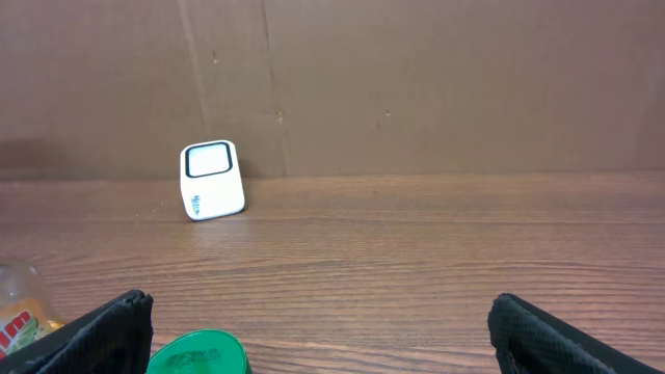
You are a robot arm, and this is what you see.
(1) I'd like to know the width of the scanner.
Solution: In reality, the scanner is 9.0 cm wide.
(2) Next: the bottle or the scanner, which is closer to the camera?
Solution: Between the scanner and the bottle, the nearer to the camera turns out to be the bottle.
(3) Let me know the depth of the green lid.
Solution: The range from the camera to the green lid is 20.7 cm.
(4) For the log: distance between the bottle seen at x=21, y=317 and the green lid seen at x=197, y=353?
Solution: Measured in 3D, the distance from the bottle to the green lid is 12.6 cm.
